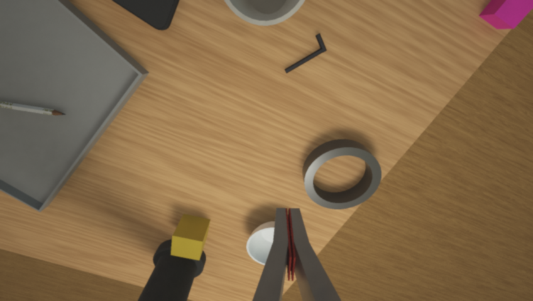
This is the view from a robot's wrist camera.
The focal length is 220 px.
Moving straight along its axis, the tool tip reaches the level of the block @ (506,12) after 146 millimetres.
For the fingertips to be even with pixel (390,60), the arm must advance 165 millimetres.
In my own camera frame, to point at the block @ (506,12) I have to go up.
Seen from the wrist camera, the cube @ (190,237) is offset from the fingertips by 127 millimetres left.
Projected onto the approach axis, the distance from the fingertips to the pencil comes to 159 millimetres.
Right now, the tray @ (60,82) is 312 millimetres from the gripper tips.
